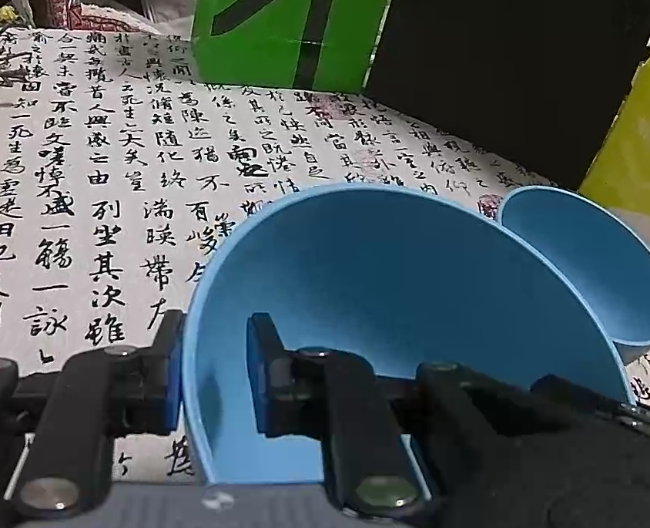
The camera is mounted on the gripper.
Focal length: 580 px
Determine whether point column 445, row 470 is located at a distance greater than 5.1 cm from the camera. yes
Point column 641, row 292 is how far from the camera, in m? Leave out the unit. 0.395
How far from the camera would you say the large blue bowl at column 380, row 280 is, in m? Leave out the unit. 0.231
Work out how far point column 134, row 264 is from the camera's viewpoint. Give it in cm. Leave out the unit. 35.3
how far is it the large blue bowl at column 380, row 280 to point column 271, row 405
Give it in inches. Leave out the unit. 5.0
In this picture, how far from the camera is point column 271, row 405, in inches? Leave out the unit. 4.3
